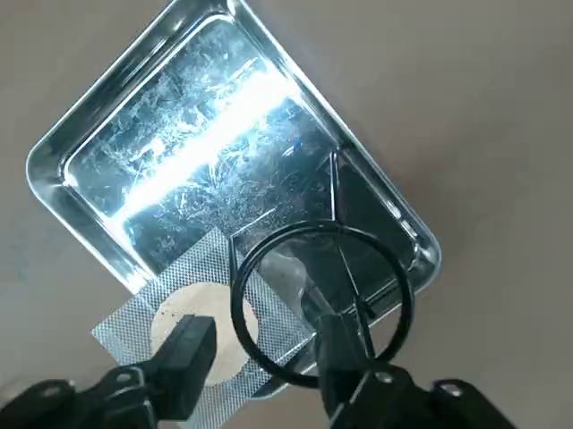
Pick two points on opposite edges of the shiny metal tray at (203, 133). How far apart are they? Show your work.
Real size ≈ 20.9 cm
Edge pixels: (125, 286), (335, 113)
Apparent size = sqrt((335 - 125)^2 + (286 - 113)^2) = 272 px
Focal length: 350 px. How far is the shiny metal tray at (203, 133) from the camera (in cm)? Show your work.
Distance = focal length * real size / apparent size = 350 * 20.9 / 272 = 26.9 cm
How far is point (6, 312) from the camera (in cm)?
30.0
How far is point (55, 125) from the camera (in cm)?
26.3
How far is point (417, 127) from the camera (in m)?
0.253
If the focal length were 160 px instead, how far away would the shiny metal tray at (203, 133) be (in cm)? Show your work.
Distance = focal length * real size / apparent size = 160 * 20.9 / 272 = 12.3 cm
